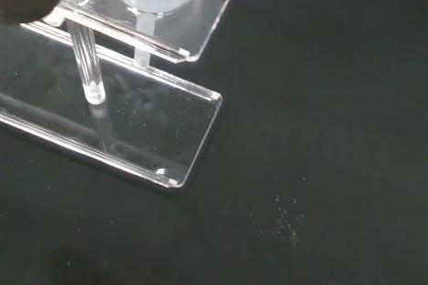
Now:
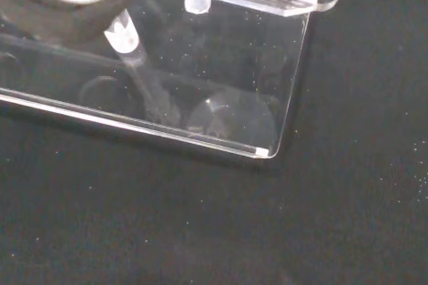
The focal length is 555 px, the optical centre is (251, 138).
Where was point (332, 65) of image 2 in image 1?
[232, 136]
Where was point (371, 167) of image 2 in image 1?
[245, 205]
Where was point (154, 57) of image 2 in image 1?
[112, 111]
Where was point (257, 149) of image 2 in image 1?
[169, 180]
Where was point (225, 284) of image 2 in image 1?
[127, 267]
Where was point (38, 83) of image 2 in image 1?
[28, 113]
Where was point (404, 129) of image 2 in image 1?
[272, 185]
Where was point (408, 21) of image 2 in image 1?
[286, 118]
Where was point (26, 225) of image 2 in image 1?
out of view
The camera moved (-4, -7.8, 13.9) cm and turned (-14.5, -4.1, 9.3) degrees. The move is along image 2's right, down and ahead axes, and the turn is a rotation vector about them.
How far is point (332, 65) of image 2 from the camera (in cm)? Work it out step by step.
Same point in image 1: (232, 136)
Lens distortion: small
With the camera's turn undone = (232, 136) rotated by (14.5, 4.1, -9.3) degrees = (260, -7)
Disparity in x = 260 - 332 = -72 px
Pixels from centre = 260 - 251 = 9 px
Depth = (focal length * move right - pixels from centre * move ahead) / disparity = (555 * (-4) - 9 * 13.9) / (-72) = (-2220 - 125.1) / (-72) = -2345.1 / (-72) = 32.6 cm
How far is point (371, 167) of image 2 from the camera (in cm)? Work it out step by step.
Same point in image 1: (245, 205)
Lens distortion: small
With the camera's turn undone = (245, 205) rotated by (14.5, 4.1, -9.3) degrees = (284, 61)
Disparity in y = 61 - 167 = -106 px
Pixels from centre = 61 - 138 = -77 px
Depth = (focal length * move down - pixels from centre * move ahead) / disparity = (555 * (-7.8) - (-77) * 13.9) / (-106) = (-4329 - (-1070.3)) / (-106) = -3258.7 / (-106) = 30.7 cm
